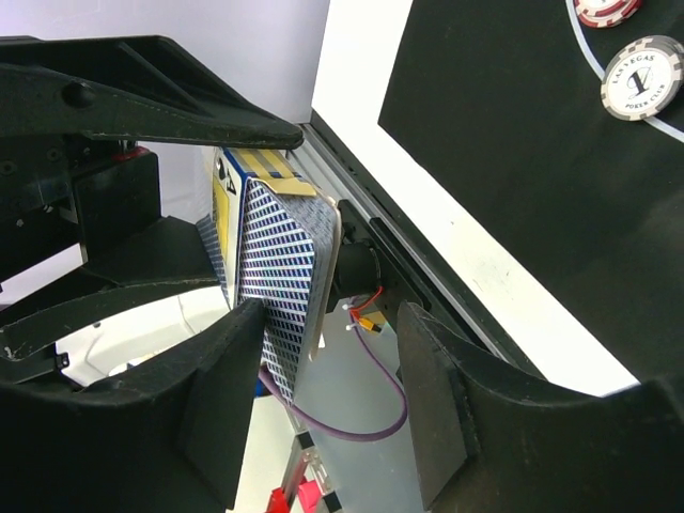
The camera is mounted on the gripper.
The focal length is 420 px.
Ranking point (x=250, y=328) and point (x=609, y=369) by depth, the farther comes out as point (x=609, y=369).
In the real scene, point (x=250, y=328) and the cards @ (x=286, y=267) are separated by 2 centimetres, point to point.
Of the cards @ (x=286, y=267) and point (x=569, y=123), the more distant from the viewpoint is point (x=569, y=123).
In this image, the depth of point (x=590, y=145) is roughly 27 centimetres.
From point (x=484, y=452) to point (x=590, y=145) it is 27 centimetres.
Point (x=407, y=203) is farther from the camera than point (x=583, y=142) by 18 centimetres.
